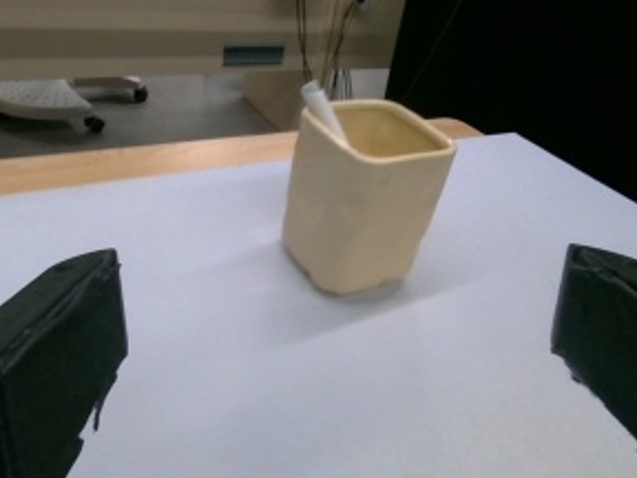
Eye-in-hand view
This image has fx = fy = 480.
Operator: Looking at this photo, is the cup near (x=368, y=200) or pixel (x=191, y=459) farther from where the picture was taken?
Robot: The cup near (x=368, y=200)
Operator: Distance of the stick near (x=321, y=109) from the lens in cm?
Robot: 30.2 cm
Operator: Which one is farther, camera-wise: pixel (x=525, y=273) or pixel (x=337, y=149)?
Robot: Pixel (x=525, y=273)
